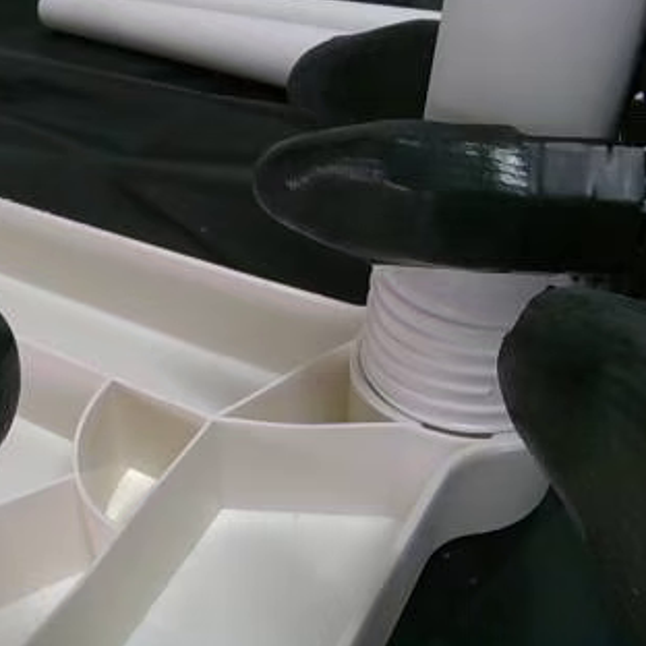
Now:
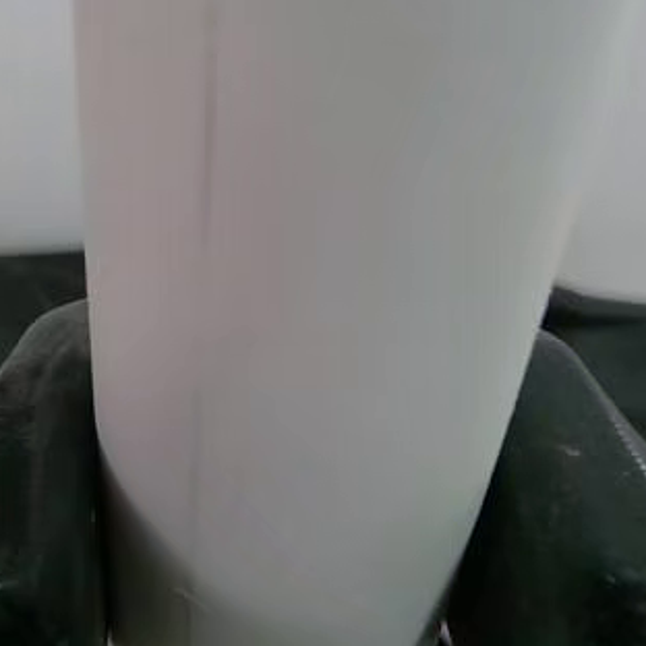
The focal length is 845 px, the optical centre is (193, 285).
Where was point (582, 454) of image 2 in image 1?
on the gripper
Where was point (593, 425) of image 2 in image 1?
on the gripper
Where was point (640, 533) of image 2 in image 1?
on the gripper
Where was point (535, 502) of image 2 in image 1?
on the gripper
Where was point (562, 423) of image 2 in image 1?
on the gripper
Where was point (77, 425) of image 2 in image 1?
on the gripper
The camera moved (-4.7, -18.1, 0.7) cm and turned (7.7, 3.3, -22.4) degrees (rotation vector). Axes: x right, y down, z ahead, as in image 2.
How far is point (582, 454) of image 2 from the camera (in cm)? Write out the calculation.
Same point in image 1: it moves with the camera, so can't triangulate
Depth by eye ≈ 6.2 cm
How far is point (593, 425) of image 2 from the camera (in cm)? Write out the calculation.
Same point in image 1: it moves with the camera, so can't triangulate
Depth by eye ≈ 6.5 cm
